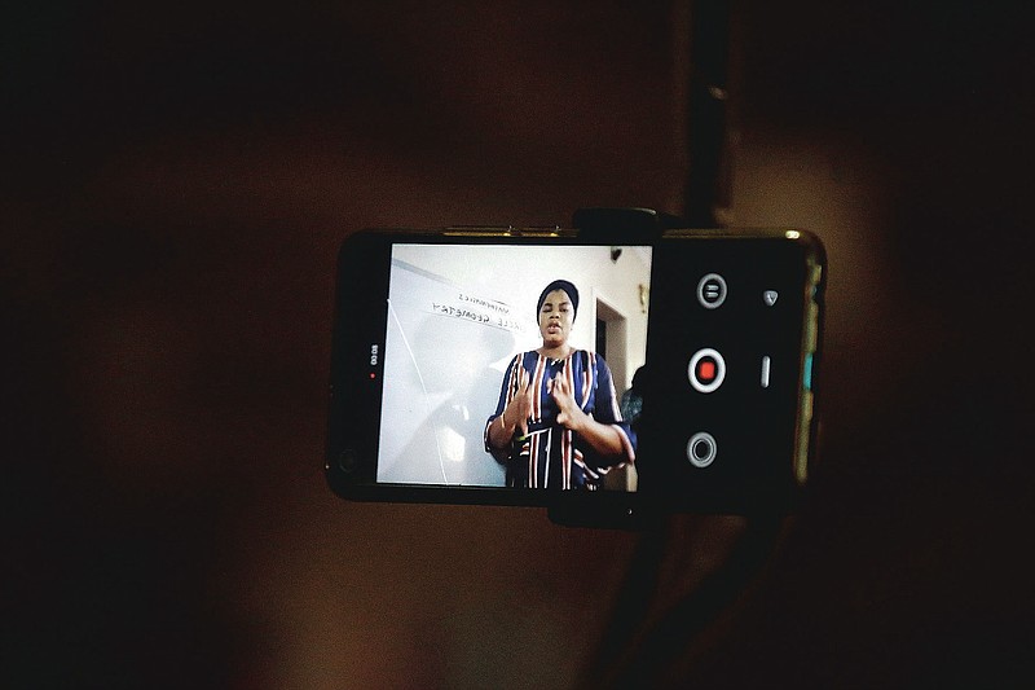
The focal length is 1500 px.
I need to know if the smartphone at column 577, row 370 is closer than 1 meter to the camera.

yep

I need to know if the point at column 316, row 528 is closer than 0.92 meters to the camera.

yep

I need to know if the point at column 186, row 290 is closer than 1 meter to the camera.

yep

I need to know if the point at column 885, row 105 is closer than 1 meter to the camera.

yep

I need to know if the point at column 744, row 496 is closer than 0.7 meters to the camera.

yep

